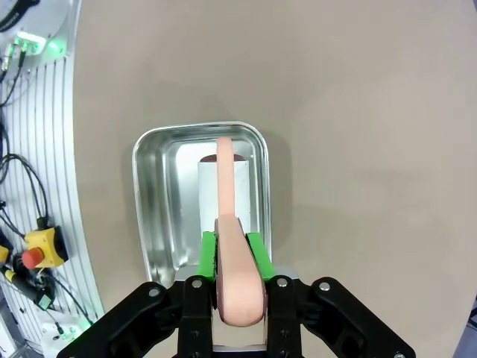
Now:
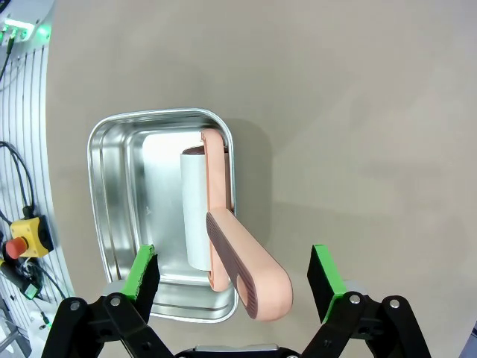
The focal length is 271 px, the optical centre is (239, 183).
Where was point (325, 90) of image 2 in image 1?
[335, 105]
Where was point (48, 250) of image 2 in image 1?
[64, 260]
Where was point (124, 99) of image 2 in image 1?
[157, 113]
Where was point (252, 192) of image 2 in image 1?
[276, 193]
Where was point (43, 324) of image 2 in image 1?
[57, 334]
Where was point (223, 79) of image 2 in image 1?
[249, 96]
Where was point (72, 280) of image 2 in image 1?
[100, 285]
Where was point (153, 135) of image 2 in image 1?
[186, 145]
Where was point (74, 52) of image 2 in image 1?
[103, 67]
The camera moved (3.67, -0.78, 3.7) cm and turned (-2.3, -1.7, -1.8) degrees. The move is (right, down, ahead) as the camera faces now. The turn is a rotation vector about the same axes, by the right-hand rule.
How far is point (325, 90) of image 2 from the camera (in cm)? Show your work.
In image 1: (335, 105)
Lens distortion: too large to triangulate
Depth by eye ≈ 22.8 cm
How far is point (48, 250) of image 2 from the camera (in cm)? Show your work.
In image 1: (64, 260)
Lens distortion: too large to triangulate
Depth by eye ≈ 45.5 cm
